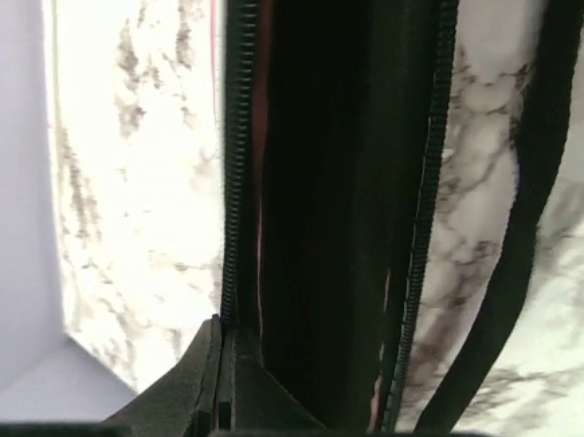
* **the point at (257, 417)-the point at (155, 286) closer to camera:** the point at (257, 417)
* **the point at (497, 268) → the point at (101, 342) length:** 18.8 inches
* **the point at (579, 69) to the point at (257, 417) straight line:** 9.1 inches
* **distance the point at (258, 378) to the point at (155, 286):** 16.5 inches
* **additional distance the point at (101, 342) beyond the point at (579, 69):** 14.4 inches
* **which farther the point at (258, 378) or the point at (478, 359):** the point at (478, 359)
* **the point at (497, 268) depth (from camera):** 11.9 inches
